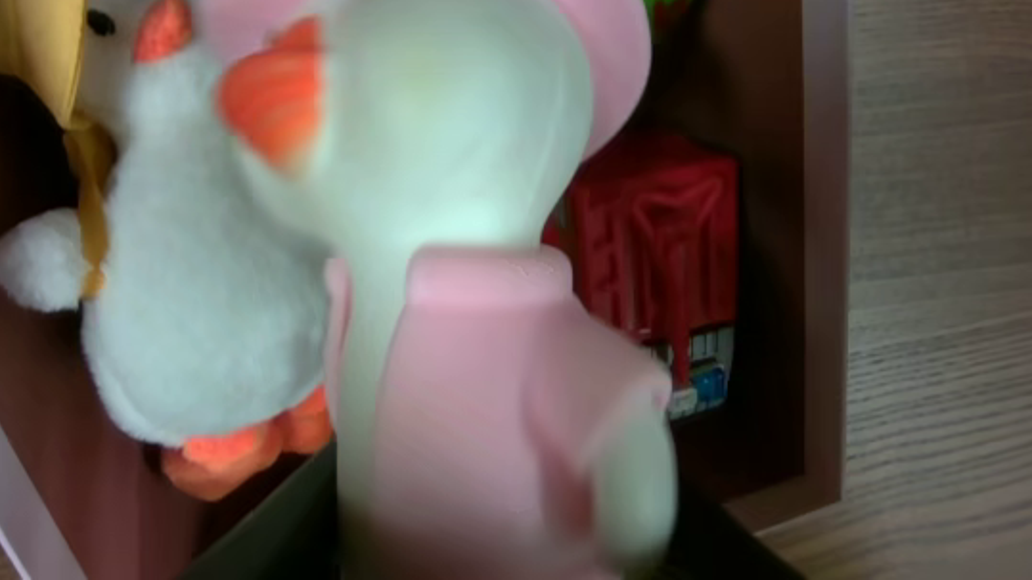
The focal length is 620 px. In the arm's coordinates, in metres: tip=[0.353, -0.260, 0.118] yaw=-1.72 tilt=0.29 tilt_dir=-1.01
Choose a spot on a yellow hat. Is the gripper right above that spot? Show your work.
Yellow hat: pixel (10, 6)
Going straight down, the gripper lands at: (413, 236)
Offset right in the image ≈ -0.089 m
Offset up in the image ≈ 0.069 m
Image right, in the arm's axes = (cos(yaw), sin(yaw)) = (cos(-1.72), sin(-1.72)) = (-0.149, -0.989)
Image up, in the arm's axes = (-sin(yaw), cos(yaw)) = (0.989, -0.149)
Move = offset right × image right + offset up × image up = -0.089 × (-0.149, -0.989) + 0.069 × (0.989, -0.149) = (0.082, 0.078) m
Target = tip + move = (0.353, -0.260) + (0.082, 0.078) = (0.435, -0.182) m
Length of the move = √(0.082² + 0.078²) = 0.113 m
Lined up (within 0.02 m)? 0.113 ≥ 0.02, so no
